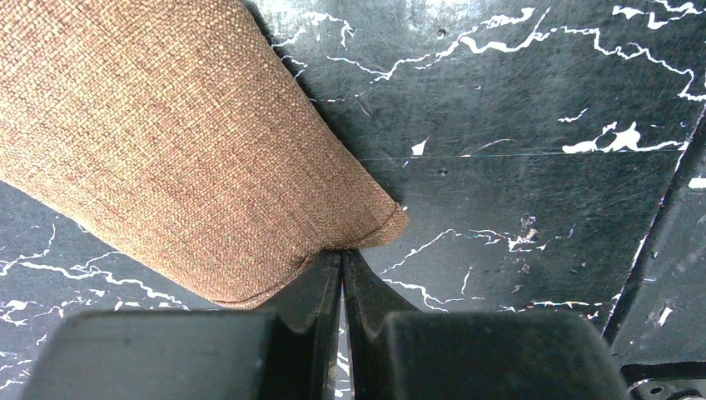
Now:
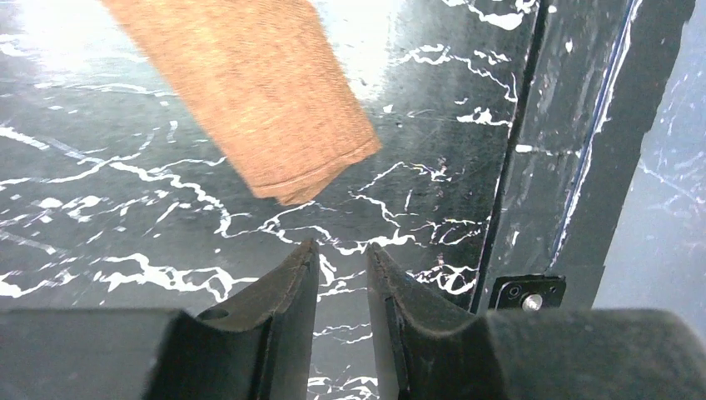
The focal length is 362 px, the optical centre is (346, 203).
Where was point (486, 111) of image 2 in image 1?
[630, 127]
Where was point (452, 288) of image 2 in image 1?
hidden
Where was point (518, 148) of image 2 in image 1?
[694, 183]
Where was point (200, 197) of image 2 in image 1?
[149, 294]
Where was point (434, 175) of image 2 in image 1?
[513, 243]
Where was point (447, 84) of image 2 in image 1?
[542, 88]
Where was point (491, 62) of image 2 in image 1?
[654, 24]
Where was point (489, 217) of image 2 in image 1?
[617, 295]
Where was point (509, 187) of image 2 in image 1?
[663, 247]
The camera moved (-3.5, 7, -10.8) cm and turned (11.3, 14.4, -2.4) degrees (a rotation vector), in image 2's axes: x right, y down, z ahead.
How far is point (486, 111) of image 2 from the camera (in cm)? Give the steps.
In image 1: (630, 127)
Lens distortion: small
Without the rotation = (630, 127) rotated by (-11.3, -14.4, 2.4) degrees = (503, 214)
Shift in y = 214 − 111 = 103 px
Pixels from centre = 214 − 203 = 11 px
Depth = (focal length × move down − pixels from centre × move ahead) / shift = (362 × 7 − 11 × (-10.8)) / 103 = (2534 − (-118.8)) / 103 = 2652.8 / 103 = 25.8 cm
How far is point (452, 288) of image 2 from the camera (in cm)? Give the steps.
In image 1: hidden, so can't triangulate
Estimated depth ≈ 30.3 cm
